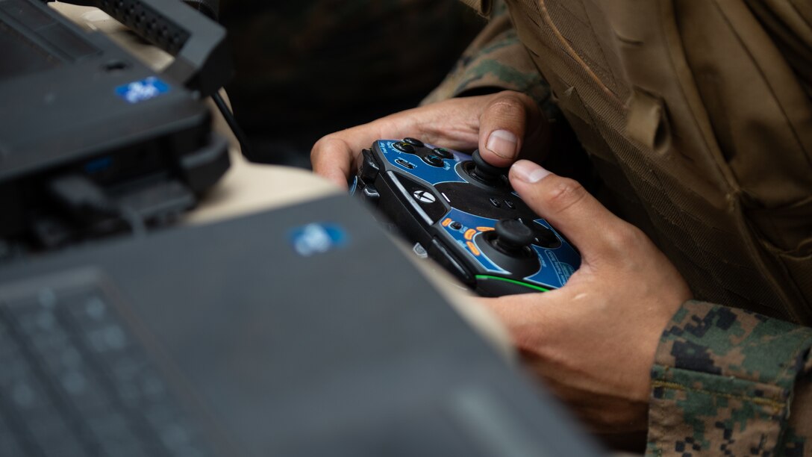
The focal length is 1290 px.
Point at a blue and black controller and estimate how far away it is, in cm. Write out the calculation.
Location: (463, 218)
Endpoints: (363, 153), (566, 281)
Apparent size = √((566 − 363)² + (281 − 153)²) = 240 px
Actual size ≈ 12.8 cm
Depth = focal length × actual size / apparent size = 1290 × 12.8 / 240 = 68.8 cm
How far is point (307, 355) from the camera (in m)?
0.46
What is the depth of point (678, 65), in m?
0.64
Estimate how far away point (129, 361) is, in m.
0.46
